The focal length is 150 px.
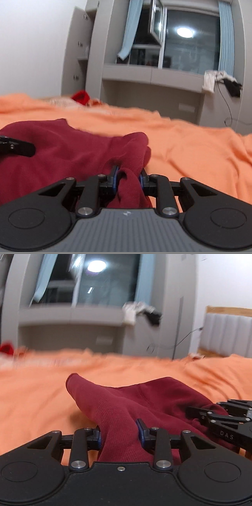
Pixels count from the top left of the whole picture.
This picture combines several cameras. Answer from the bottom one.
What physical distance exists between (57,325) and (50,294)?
681 millimetres

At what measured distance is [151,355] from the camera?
74.97 inches

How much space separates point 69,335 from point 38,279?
3.684ft

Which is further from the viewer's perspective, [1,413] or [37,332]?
[37,332]

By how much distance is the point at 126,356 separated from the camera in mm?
1828

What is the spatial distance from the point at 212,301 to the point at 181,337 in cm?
73.2

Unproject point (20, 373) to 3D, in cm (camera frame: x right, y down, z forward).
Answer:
(-34.3, -2.8, 37.8)

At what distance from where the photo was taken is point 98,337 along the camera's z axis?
7.149 feet

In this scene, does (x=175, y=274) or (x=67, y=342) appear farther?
(x=67, y=342)

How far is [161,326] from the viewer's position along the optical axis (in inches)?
71.21

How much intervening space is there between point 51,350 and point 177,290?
2.10 meters

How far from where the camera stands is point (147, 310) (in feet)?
5.65

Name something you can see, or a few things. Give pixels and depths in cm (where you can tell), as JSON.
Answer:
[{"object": "dark red knitted garment", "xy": [119, 401]}, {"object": "orange bedsheet", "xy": [13, 401], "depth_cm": 26.0}, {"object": "padded headboard", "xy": [240, 335], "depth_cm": 95.6}]

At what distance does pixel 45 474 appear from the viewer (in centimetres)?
4.8

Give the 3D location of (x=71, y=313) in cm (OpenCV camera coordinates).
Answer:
(-63.5, -79.9, 149.2)

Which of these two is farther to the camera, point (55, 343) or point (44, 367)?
point (55, 343)

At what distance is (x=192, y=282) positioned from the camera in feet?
5.48

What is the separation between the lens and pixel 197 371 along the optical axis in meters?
0.61
